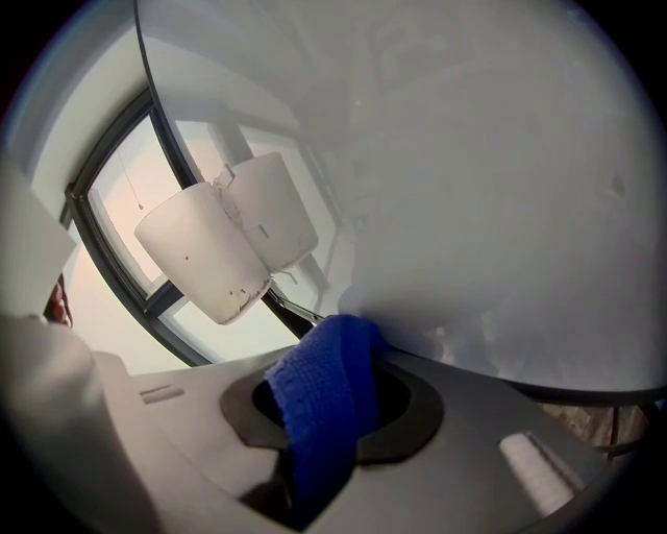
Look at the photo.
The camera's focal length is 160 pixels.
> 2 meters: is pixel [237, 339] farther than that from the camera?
No
